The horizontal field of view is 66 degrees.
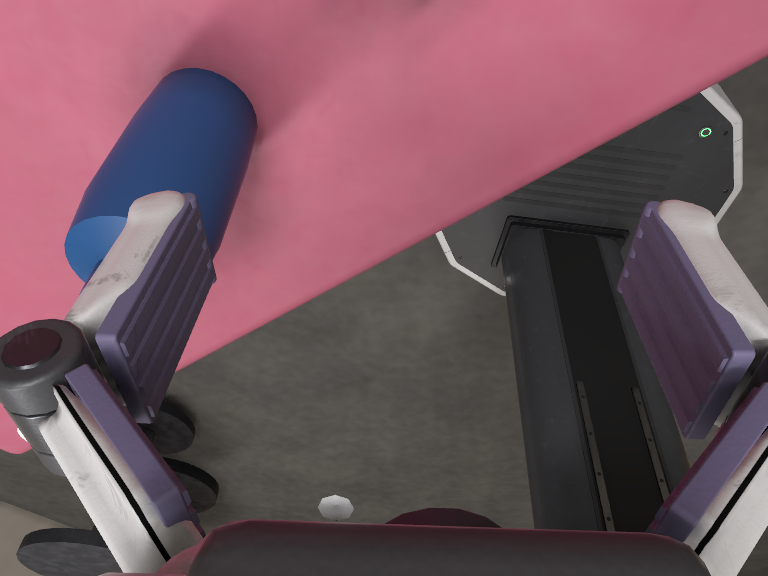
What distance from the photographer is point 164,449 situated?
226.3cm

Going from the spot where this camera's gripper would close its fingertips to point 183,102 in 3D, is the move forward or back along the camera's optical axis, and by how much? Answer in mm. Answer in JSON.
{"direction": "forward", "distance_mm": 236}

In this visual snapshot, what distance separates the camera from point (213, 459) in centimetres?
247.6

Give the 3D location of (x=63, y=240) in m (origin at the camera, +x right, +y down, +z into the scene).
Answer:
(-0.287, -0.043, 0.531)

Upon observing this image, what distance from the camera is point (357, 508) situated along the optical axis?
2762mm

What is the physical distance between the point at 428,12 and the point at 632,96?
151 millimetres

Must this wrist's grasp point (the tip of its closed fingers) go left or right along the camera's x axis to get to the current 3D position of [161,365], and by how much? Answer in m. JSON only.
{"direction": "left", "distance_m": 0.050}

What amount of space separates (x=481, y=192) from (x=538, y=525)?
0.530 meters

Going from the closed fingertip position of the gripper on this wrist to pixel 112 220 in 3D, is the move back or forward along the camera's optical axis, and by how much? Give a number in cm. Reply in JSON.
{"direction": "forward", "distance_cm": 16.6}

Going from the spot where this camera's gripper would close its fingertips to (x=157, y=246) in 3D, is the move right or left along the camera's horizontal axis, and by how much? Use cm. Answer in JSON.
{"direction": "left", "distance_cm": 5.1}

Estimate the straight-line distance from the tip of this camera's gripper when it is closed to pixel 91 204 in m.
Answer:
0.239

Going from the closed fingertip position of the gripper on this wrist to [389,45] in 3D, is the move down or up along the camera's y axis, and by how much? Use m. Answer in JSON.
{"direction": "up", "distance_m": 0.147}

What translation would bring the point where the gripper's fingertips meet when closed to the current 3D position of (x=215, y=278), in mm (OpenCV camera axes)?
(-48, 9, 6)

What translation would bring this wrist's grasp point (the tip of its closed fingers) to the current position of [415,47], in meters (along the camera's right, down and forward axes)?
(0.013, -0.146, 0.251)

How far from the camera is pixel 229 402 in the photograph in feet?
7.035

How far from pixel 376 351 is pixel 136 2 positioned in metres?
1.557

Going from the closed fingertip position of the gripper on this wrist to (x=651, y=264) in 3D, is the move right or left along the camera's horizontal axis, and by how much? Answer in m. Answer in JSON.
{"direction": "right", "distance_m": 0.048}

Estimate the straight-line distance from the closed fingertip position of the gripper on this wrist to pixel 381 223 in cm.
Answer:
36.5

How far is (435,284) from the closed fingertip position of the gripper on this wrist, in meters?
1.513

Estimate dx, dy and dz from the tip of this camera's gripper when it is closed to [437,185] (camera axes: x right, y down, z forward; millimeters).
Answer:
(35, -70, 331)
